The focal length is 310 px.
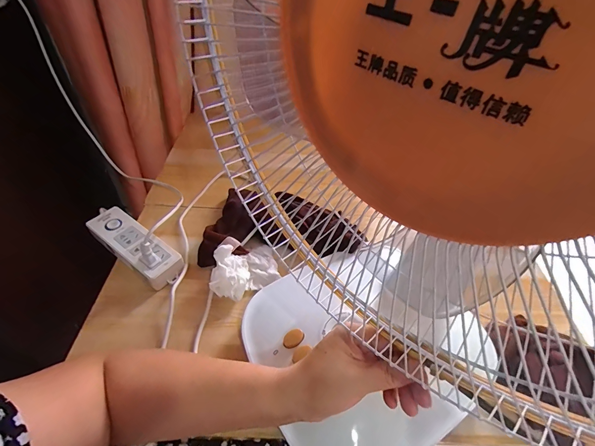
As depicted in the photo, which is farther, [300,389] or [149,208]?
[149,208]

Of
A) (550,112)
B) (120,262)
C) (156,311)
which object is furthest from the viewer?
(120,262)

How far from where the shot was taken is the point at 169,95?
2.135ft

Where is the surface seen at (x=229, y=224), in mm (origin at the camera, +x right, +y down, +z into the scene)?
(-112, 3, 502)

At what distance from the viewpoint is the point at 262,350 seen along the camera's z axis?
35.6 cm

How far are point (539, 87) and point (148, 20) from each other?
653 mm

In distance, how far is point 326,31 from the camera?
108 millimetres

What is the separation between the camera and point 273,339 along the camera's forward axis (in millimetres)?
362

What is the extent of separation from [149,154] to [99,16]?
0.281 meters

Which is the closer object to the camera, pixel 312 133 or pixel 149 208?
pixel 312 133

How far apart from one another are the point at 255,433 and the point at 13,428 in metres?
0.217

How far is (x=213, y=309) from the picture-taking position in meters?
0.428

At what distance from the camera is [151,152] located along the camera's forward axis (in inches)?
28.12

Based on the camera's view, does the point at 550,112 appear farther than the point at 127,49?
No

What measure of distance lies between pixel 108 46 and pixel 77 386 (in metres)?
0.527

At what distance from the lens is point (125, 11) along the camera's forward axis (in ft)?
1.654

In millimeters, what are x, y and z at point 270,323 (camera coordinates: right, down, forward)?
(-32, 123, 376)

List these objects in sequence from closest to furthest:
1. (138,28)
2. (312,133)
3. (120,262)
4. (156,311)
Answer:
(312,133), (156,311), (120,262), (138,28)

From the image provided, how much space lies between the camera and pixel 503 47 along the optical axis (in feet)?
0.245

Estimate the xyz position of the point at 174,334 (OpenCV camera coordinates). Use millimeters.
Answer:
(-163, 147, 407)

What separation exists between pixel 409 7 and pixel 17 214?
0.840 meters

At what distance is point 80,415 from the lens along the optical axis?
10.07 inches

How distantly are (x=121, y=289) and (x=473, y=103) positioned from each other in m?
0.487
